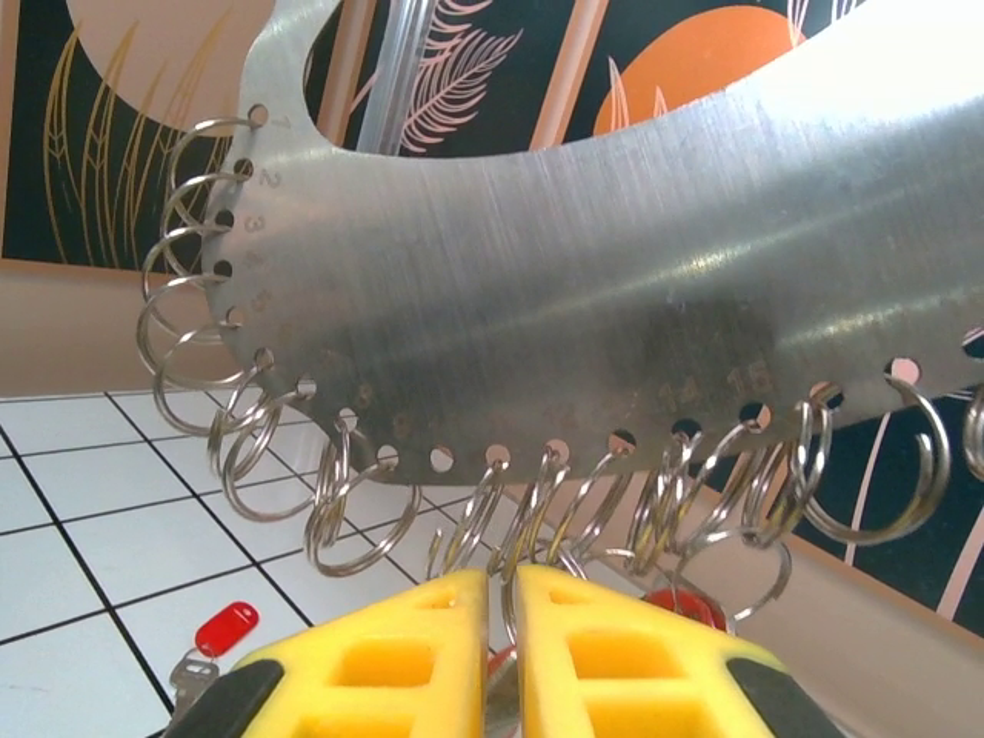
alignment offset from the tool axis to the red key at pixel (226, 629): left 17 centimetres, then down 25 centimetres
